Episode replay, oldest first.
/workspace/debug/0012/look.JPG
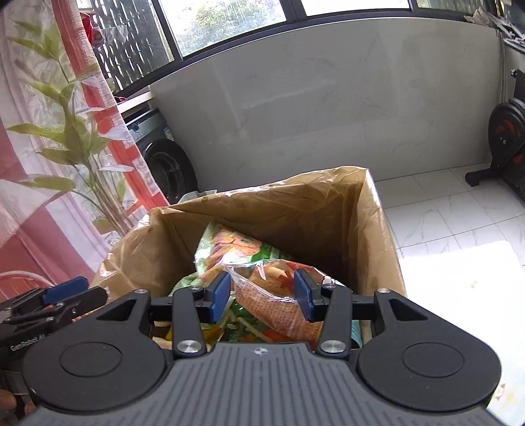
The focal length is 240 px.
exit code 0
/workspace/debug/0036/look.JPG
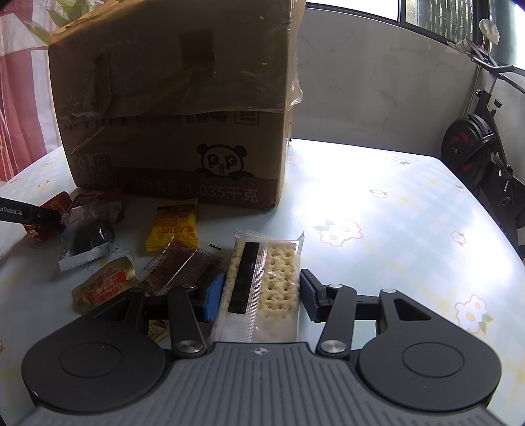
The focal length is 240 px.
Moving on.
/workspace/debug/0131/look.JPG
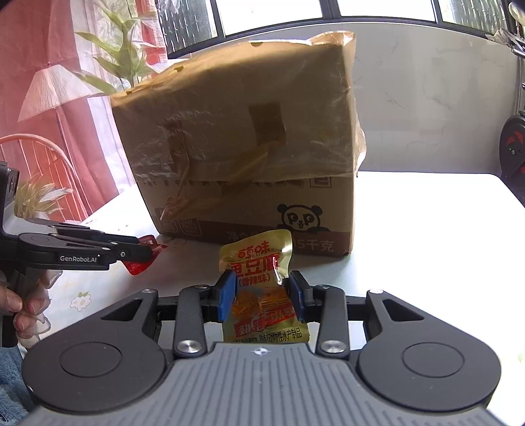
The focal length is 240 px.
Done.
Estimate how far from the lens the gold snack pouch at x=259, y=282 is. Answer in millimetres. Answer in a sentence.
The camera is separated from the gold snack pouch at x=259, y=282 by 136 mm.

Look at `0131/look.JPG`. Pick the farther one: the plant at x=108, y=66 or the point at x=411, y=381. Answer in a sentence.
Between the plant at x=108, y=66 and the point at x=411, y=381, the greater distance from the camera belongs to the plant at x=108, y=66.

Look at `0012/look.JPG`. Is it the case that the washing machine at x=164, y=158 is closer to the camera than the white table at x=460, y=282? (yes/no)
no

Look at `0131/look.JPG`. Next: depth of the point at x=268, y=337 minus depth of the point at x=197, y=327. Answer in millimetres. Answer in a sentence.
The extra depth of the point at x=268, y=337 over the point at x=197, y=327 is 50 mm.

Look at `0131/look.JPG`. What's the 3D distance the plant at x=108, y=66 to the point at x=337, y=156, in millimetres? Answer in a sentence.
The plant at x=108, y=66 and the point at x=337, y=156 sit about 740 mm from each other.

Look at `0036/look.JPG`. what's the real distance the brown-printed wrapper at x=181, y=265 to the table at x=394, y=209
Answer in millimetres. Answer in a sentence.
The distance from the brown-printed wrapper at x=181, y=265 to the table at x=394, y=209 is 223 mm.

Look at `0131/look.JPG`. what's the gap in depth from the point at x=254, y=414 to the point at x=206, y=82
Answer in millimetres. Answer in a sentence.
Taking the point at x=254, y=414 as the reference, the point at x=206, y=82 is farther away by 159 mm.

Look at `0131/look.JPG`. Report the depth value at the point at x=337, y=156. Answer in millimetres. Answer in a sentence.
The camera sees the point at x=337, y=156 at a depth of 197 mm.

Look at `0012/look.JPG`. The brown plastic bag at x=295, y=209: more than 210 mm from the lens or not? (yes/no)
yes

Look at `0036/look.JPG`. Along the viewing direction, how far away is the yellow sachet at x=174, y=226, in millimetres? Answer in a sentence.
The yellow sachet at x=174, y=226 sits 202 mm from the camera.

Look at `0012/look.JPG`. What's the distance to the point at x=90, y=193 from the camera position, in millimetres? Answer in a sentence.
The point at x=90, y=193 appears at a camera distance of 550 mm.

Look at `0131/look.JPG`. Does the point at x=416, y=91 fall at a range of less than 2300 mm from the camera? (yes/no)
yes

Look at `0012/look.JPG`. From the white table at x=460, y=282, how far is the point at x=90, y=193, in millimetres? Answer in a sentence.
distance from the white table at x=460, y=282 to the point at x=90, y=193 is roughly 853 mm

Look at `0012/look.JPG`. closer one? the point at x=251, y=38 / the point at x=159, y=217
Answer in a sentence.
Checking the point at x=251, y=38 against the point at x=159, y=217, the one with less depth is the point at x=159, y=217.

